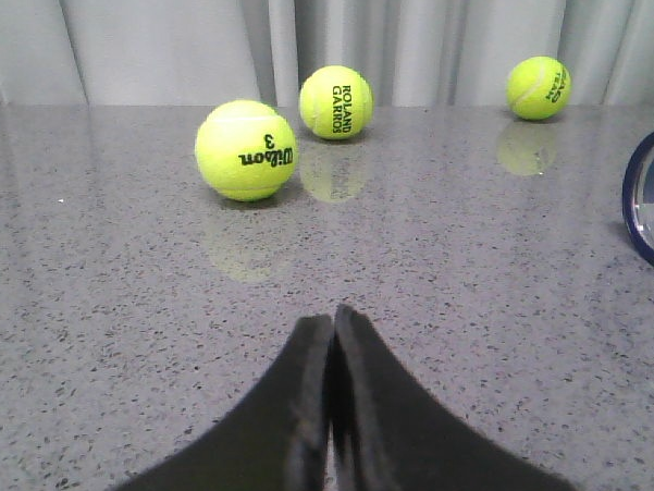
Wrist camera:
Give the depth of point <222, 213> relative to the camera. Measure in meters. It's roughly 0.360 meters from the lens.
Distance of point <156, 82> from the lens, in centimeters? 60.8 centimeters, roughly.
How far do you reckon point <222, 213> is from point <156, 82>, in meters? Best guess: 0.322 meters.
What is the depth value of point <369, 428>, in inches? Roughly 2.7 inches from the viewpoint.
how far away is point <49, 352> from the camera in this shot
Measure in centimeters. Close to 23.5 centimeters.
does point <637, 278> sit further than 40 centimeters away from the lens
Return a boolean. false
